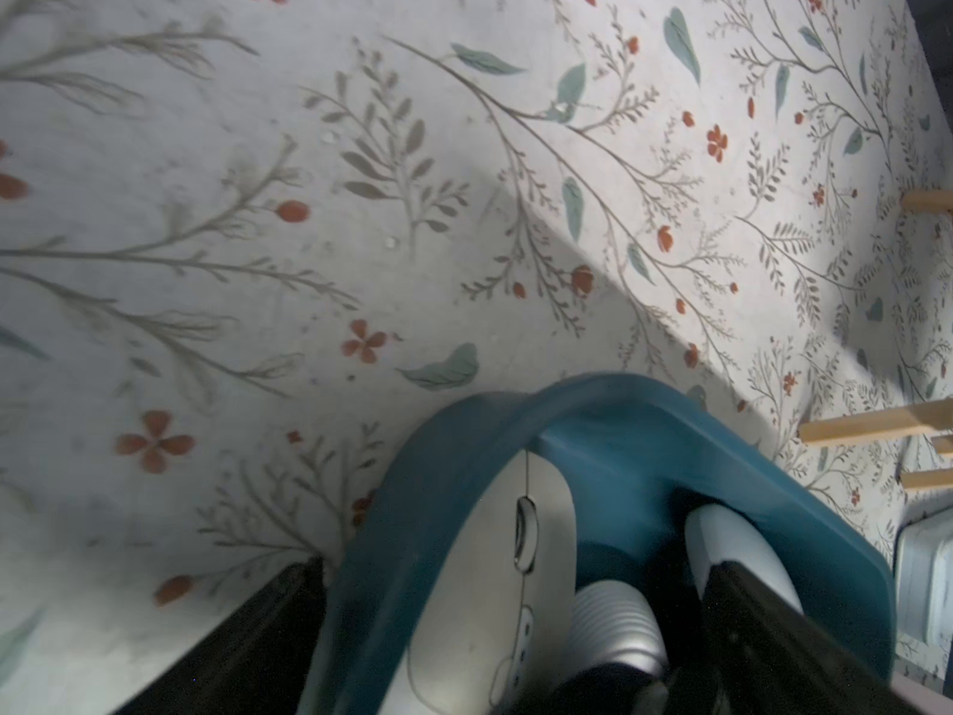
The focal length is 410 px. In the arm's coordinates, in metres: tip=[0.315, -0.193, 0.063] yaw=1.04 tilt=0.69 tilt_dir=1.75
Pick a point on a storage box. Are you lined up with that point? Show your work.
Storage box: pixel (949, 560)
Spot straight below the gripper: (432, 507)
Gap right in the picture ≈ 0.433 m
Gap up in the picture ≈ -0.123 m
Picture right, in the arm's axes = (cos(yaw), sin(yaw)) = (cos(1.04), sin(1.04)) = (0.506, 0.862)
Picture up, in the arm's axes = (-sin(yaw), cos(yaw)) = (-0.862, 0.506)
Move = gap right × picture right + gap up × picture up = 0.433 × (0.506, 0.862) + (-0.123) × (-0.862, 0.506) = (0.325, 0.311) m
Goal = tip + move = (0.315, -0.193) + (0.325, 0.311) = (0.640, 0.118) m
Distance to move = √(0.325² + 0.311²) = 0.450 m
Lined up (within 0.02 m)? 0.450 ≥ 0.02, so no
